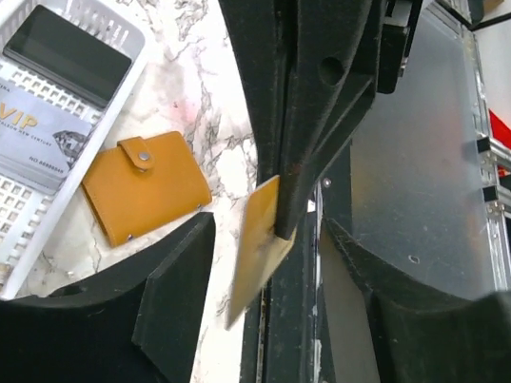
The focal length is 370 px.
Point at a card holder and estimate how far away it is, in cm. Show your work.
Pixel: (142, 183)
Edges: (90, 206), (194, 158)
Size in pixels = sqrt((194 - 90)**2 + (206 - 158)**2) = 115 px
Physical size ~ 10.4 cm
Distance = focal length * physical size / size in pixels = 370 * 10.4 / 115 = 33.5 cm
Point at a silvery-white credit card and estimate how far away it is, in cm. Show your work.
Pixel: (20, 131)
Edges: (1, 165), (34, 97)
Size in pixels = sqrt((34 - 1)**2 + (165 - 97)**2) = 76 px
Physical size ~ 6.0 cm
Distance = focal length * physical size / size in pixels = 370 * 6.0 / 76 = 29.2 cm
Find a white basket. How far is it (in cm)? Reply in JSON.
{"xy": [15, 219], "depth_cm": 28.3}
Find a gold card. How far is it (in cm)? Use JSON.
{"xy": [263, 250], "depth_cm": 14.9}
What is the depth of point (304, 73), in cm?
12.1
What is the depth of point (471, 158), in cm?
76.3
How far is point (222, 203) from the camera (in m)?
0.39
